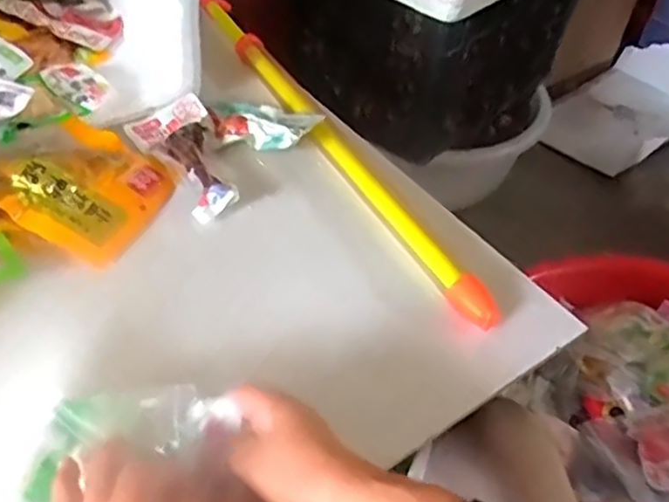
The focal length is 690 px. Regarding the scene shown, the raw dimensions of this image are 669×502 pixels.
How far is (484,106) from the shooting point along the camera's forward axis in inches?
46.49

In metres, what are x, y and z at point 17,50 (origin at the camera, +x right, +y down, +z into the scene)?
(-0.318, -0.201, 0.689)

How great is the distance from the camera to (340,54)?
121.1cm

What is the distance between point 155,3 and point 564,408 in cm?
65.8

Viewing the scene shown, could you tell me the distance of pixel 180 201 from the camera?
0.63 meters

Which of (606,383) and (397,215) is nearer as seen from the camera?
(397,215)

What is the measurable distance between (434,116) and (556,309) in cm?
62.5

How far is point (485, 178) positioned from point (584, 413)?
57.7cm

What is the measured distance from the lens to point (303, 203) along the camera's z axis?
2.149 ft

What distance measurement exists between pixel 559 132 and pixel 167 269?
1430 millimetres

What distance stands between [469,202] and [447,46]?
0.41 meters

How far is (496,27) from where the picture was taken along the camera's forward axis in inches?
41.36

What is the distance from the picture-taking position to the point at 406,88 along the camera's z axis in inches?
44.41

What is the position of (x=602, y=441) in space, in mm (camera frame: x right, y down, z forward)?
(313, 222, 820)

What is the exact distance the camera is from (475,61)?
106.6cm

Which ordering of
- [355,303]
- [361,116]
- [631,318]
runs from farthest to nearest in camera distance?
[361,116] > [631,318] > [355,303]

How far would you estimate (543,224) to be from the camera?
137.8cm

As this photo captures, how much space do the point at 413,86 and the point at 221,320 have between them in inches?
26.81

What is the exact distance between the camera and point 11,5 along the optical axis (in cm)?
72.5

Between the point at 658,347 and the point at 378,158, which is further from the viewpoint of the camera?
the point at 658,347

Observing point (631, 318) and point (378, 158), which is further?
point (631, 318)

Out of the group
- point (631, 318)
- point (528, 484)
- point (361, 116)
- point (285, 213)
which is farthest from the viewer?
point (361, 116)

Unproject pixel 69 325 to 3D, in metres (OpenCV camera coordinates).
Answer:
(-0.199, 0.056, 0.521)
